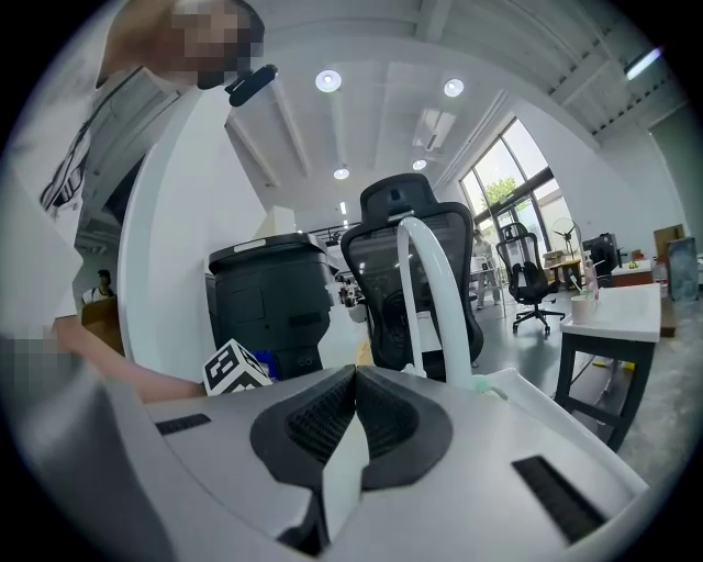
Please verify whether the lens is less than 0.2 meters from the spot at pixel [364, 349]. No.
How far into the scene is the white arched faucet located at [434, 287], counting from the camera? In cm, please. About 9.3 centimeters from the camera.
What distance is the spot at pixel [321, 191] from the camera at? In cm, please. It's roughly 608.6 centimeters from the lens.
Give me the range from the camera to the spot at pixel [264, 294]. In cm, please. Estimated at 59.3 centimeters.
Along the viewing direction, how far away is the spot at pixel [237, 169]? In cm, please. That's 210.4 centimeters.
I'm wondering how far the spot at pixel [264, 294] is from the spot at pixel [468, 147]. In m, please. Somewhere around 6.714 meters.
